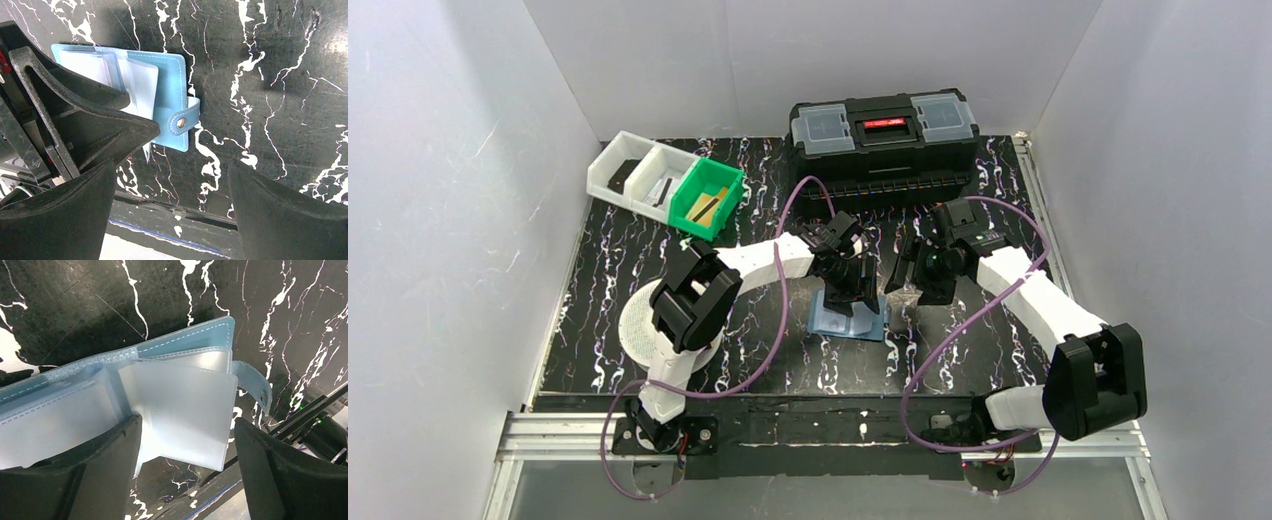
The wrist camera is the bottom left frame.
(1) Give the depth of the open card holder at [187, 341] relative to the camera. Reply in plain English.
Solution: From the lens, the open card holder at [187, 341] is about 0.131 m away.
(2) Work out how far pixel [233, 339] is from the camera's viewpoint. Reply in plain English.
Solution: The z-distance from the camera to pixel [233, 339] is 0.159 m.
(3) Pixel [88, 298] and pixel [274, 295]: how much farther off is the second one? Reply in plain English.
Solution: The depth offset of pixel [274, 295] relative to pixel [88, 298] is 0.054 m.
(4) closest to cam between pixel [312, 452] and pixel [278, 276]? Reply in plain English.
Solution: When pixel [312, 452] and pixel [278, 276] are compared by distance to the camera, the closer is pixel [278, 276].
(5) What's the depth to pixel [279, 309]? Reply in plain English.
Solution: Measured from the camera, pixel [279, 309] is 0.164 m away.
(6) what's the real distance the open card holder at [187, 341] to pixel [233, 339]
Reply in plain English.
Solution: The direct distance between the open card holder at [187, 341] and pixel [233, 339] works out to 0.045 m.
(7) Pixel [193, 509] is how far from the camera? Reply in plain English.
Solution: In camera coordinates, pixel [193, 509] has a depth of 0.342 m.
